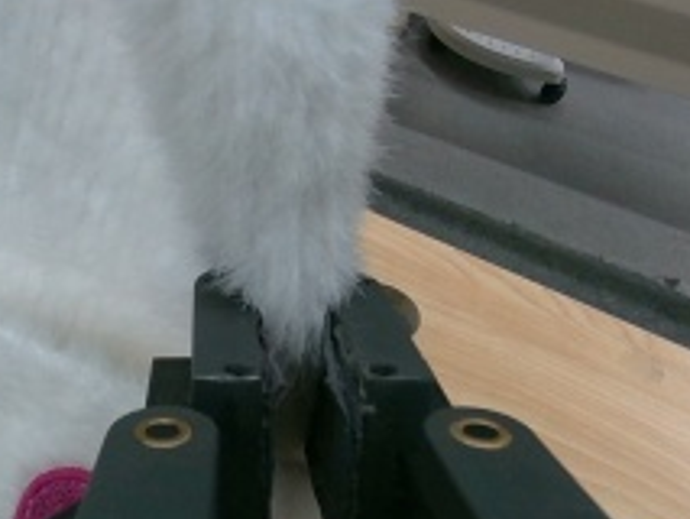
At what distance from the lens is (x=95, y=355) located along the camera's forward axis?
120 millimetres

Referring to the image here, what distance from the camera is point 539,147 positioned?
1.71 meters

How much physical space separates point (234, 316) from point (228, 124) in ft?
0.08

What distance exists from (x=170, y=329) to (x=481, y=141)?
1644mm

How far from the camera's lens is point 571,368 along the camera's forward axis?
1.418 ft

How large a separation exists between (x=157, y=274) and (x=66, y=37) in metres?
0.04

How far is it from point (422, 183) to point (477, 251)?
0.712ft

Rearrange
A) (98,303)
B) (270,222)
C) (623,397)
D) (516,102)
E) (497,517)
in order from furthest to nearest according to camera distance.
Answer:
(516,102)
(623,397)
(98,303)
(270,222)
(497,517)

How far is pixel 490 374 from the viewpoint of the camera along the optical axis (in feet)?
1.37

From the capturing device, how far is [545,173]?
1.64m

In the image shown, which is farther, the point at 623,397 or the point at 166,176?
the point at 623,397

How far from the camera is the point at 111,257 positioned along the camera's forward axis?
0.11 meters

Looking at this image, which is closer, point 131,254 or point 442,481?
point 442,481

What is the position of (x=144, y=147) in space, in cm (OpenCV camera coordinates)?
(-2.8, -1.6, 9.5)

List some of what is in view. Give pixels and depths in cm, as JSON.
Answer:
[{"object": "hat", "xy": [24, 131], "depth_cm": 10.6}]

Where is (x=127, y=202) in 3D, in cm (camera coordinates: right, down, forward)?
(-3.3, -0.9, 10.3)

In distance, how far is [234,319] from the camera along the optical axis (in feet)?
0.29

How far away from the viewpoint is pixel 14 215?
0.12 metres
